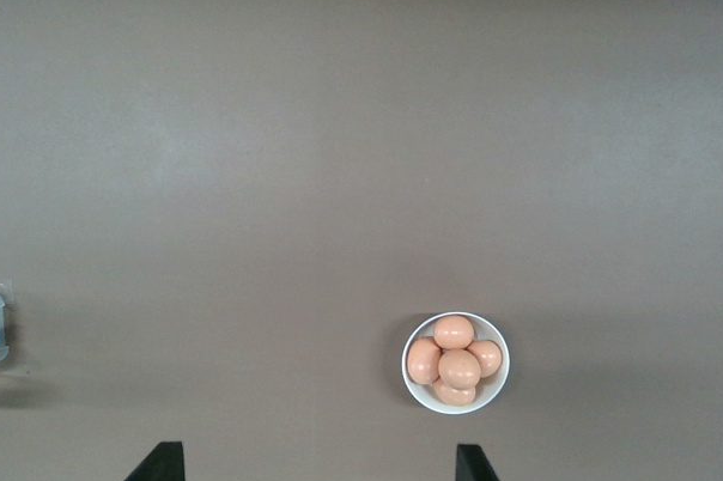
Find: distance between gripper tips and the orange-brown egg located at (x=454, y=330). 36 cm
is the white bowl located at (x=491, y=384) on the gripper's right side yes
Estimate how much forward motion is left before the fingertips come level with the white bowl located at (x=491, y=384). 35 cm
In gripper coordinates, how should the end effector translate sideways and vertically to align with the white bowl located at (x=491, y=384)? right by 17 cm, then down by 9 cm
